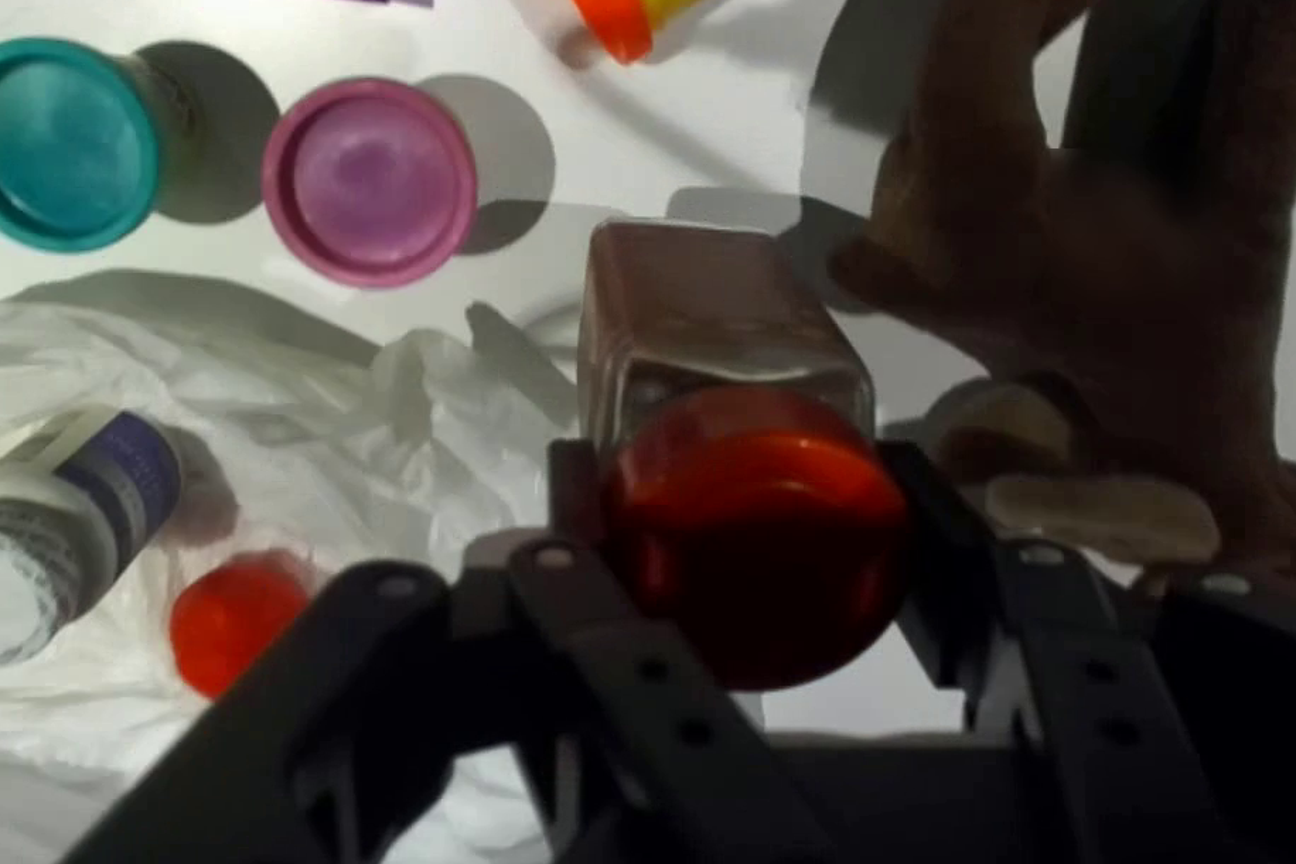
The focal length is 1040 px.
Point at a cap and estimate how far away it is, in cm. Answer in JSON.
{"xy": [369, 185], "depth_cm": 25.0}
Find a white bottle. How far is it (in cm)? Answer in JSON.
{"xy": [50, 522], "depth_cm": 26.0}
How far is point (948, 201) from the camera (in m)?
0.25
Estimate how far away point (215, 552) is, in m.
0.34
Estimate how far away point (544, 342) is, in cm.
31.6
